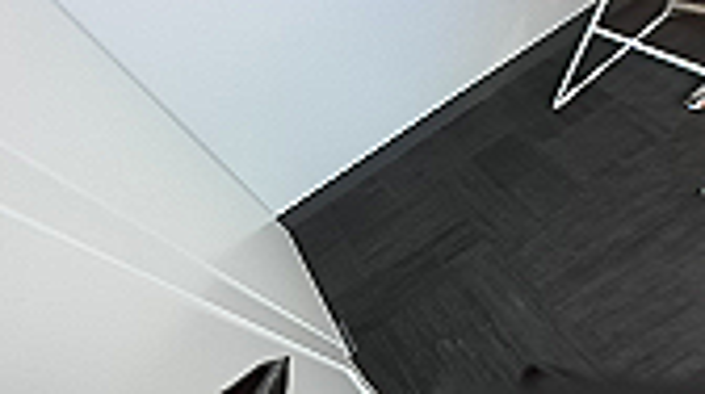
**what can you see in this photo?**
pale walls, dark floor, thin white metal legs, dark pointed tip

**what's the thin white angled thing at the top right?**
it looks like the thin metal legs or frame of a piece of furniture.

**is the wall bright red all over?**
no, it's pale white or light grey

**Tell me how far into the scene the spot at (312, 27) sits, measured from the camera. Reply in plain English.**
Maybe 1010 mm.

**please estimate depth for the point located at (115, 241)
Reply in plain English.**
Somewhere near 528 mm.

